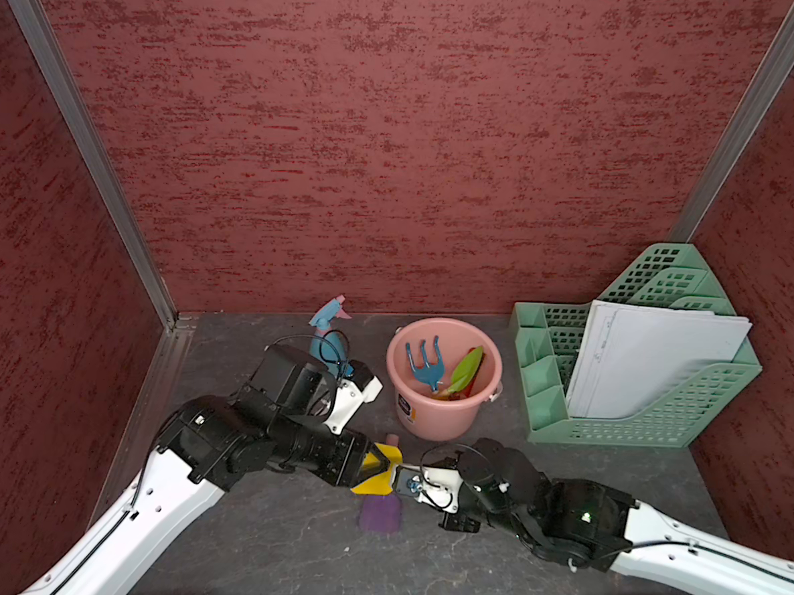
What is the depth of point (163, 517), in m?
0.415
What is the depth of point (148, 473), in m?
0.432
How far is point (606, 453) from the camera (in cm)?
99.4
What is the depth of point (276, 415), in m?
0.493
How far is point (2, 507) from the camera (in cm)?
72.2
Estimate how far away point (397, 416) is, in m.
1.014
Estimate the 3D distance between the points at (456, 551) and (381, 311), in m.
0.628
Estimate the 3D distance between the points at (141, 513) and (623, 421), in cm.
86.0
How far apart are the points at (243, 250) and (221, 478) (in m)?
0.783
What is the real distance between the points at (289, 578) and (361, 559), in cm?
12.8
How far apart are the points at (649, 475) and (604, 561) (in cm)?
58.3
